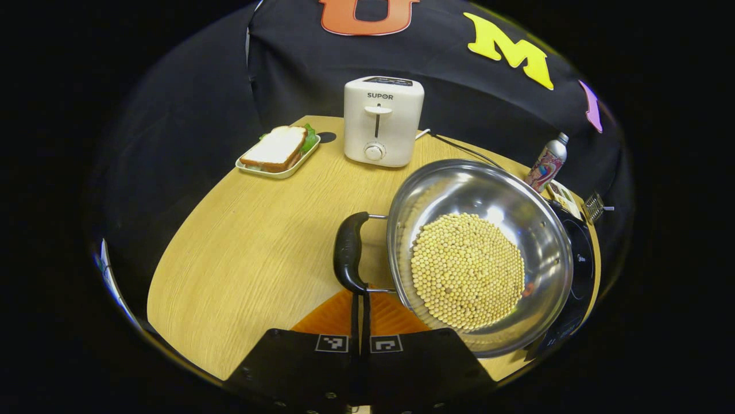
### Depth-wise, the wooden table seen at (x=241, y=259) or the point at (x=407, y=107): which comes first?
the wooden table seen at (x=241, y=259)

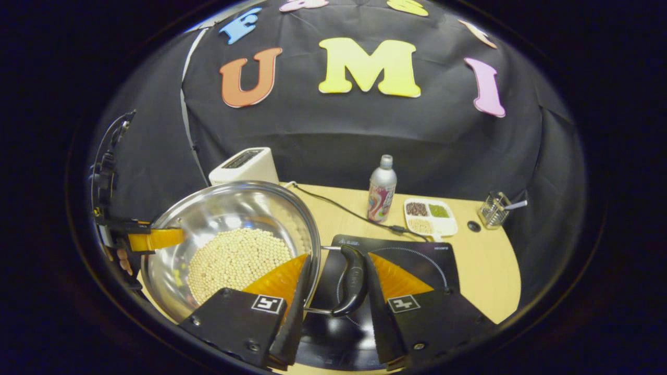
### Depth-wise, the point at (x=355, y=145) or the divided dish seen at (x=451, y=226): which comes first?
the divided dish seen at (x=451, y=226)

